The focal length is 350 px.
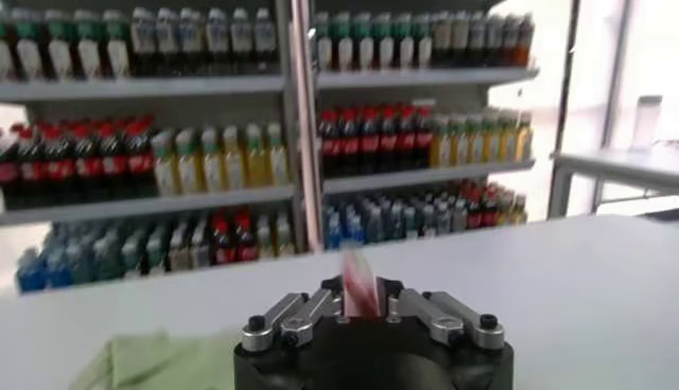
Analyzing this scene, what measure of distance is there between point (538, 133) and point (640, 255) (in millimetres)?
1793

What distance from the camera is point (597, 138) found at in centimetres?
217.6

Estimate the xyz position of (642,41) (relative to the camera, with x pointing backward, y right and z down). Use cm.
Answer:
(-206.3, 179.9, -94.3)

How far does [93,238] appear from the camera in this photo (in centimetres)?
114.1

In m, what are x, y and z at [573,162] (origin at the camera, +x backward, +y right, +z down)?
(-1.170, 0.789, -0.128)

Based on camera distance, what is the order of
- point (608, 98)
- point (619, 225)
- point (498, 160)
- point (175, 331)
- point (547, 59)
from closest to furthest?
1. point (175, 331)
2. point (619, 225)
3. point (498, 160)
4. point (547, 59)
5. point (608, 98)

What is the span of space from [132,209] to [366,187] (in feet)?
2.489

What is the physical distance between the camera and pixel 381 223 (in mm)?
1304

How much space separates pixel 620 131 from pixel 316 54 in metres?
2.123

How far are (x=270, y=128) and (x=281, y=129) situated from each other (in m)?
0.069

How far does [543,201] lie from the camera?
2195 millimetres

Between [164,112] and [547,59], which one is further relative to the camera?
[547,59]

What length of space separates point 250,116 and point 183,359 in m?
1.217

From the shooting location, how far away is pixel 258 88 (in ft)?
3.560

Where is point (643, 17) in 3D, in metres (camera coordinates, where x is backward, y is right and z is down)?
(-2.021, 1.766, -1.063)

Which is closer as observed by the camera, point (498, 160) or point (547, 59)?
point (498, 160)

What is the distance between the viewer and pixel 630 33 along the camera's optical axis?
6.623ft

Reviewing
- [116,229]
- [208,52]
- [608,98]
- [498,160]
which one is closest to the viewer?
[208,52]

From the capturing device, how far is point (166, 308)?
0.389 metres

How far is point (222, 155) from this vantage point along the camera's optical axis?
113.1cm

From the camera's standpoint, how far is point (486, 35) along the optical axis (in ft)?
4.156

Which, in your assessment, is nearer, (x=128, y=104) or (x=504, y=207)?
(x=128, y=104)

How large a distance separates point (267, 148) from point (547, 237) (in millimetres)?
871
